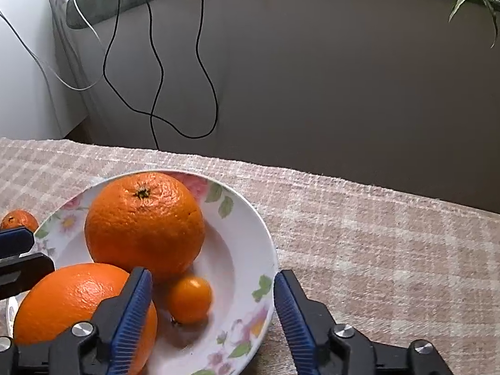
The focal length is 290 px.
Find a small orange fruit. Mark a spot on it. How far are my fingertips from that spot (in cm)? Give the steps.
Where the fingertips would meet: pixel (212, 280), depth ≈ 12.9 cm
Small orange fruit: pixel (189, 297), depth ≈ 14.7 cm
Forward = object depth − fingertip depth = 14.7 − 12.9 = 1.8 cm
Right of the fingertips ≈ -1.3 cm
Down from the fingertips ≈ 1.5 cm
Straight-line distance = √(forward² + right² + down²) = √(1.8² + (-1.3)² + 1.5²) = 2.7 cm
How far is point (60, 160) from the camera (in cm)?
32.0
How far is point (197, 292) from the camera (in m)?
0.15
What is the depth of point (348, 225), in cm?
20.0
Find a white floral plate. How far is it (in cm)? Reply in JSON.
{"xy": [191, 364], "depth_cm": 12.9}
